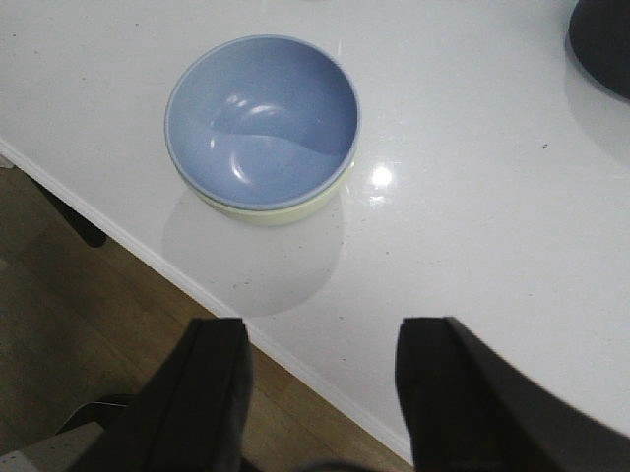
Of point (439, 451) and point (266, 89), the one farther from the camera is point (266, 89).
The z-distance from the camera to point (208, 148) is 370 mm.
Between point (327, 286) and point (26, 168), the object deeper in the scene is point (26, 168).
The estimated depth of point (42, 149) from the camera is 416 mm.
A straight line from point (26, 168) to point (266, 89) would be 214 mm long.
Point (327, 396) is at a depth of 324 mm.
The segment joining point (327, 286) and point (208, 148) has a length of 138 mm.
